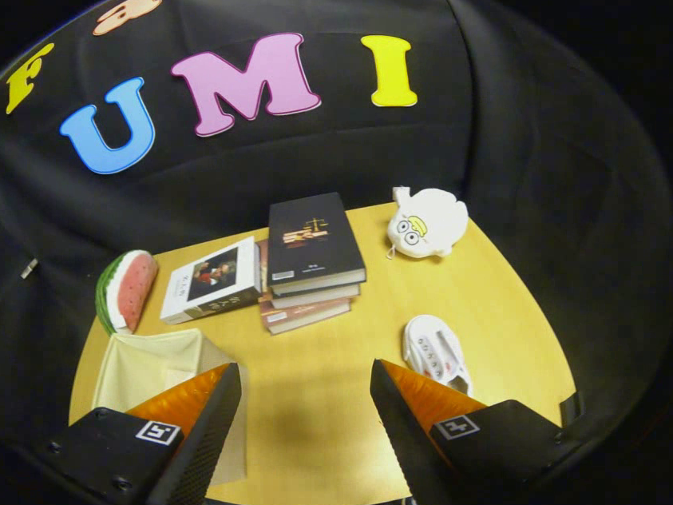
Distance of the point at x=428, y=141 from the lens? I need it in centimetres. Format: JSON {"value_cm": 78.9}
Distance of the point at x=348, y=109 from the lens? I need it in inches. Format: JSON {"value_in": 25.6}
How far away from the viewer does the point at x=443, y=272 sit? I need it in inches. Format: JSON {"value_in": 21.5}
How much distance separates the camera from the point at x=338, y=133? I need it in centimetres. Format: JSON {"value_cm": 69.7}
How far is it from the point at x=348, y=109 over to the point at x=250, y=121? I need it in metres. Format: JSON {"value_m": 0.279}
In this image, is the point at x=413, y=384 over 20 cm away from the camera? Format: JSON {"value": false}
